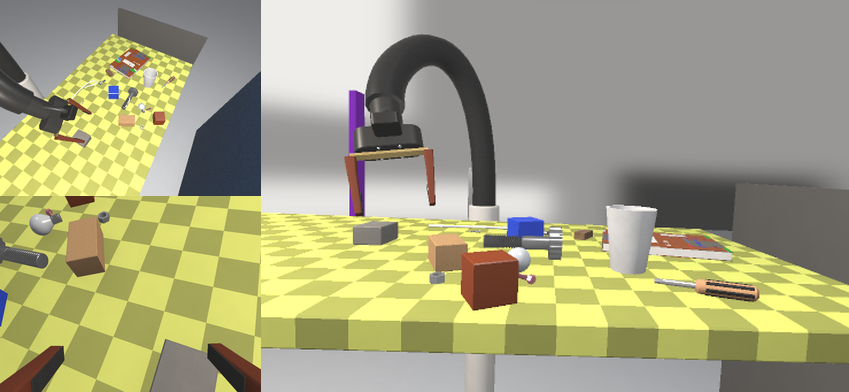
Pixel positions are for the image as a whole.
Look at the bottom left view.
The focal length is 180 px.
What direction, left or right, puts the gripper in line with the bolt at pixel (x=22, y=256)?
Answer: left
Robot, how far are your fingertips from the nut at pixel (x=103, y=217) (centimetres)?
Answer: 21.8 cm
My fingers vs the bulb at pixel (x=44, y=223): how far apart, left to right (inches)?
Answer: 5.2 in to the left
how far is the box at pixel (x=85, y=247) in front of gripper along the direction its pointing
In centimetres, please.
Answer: 9.8 cm
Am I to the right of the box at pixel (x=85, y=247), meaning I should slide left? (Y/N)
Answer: Y
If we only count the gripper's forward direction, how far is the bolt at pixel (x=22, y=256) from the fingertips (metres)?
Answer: 0.109 m
